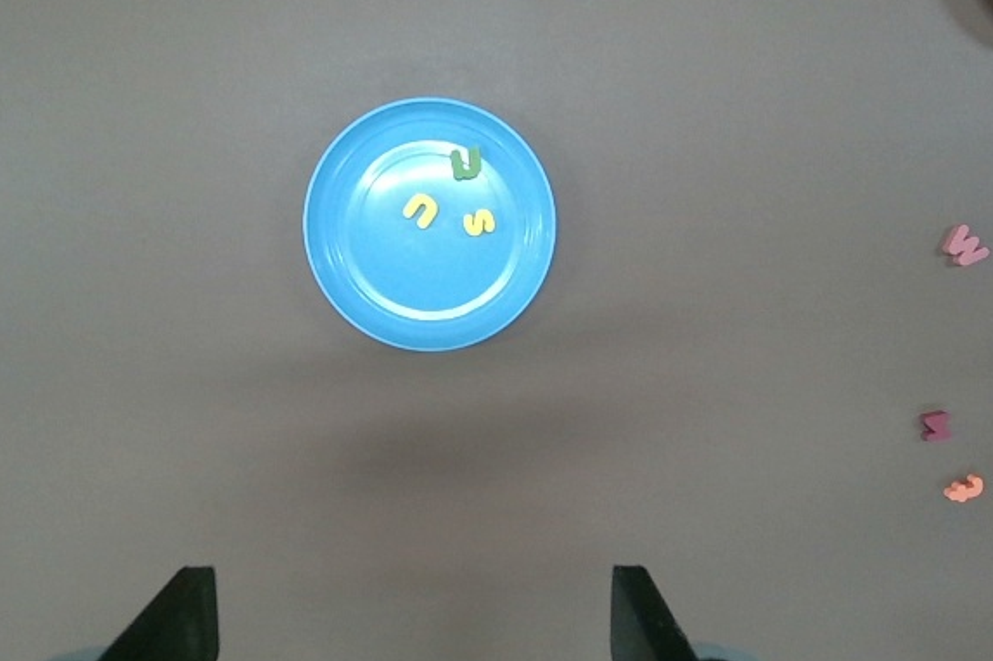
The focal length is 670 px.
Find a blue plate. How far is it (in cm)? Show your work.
Position in the image: (405, 255)
Endpoints: (429, 99), (429, 350)
Size in pixels = 350 − 99 = 251 px
Actual size ≈ 19.6 cm
Depth = focal length × actual size / size in pixels = 670 × 19.6 / 251 = 52.3 cm
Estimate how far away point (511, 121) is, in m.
0.535
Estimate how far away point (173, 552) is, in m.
0.597
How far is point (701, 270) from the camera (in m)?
0.560
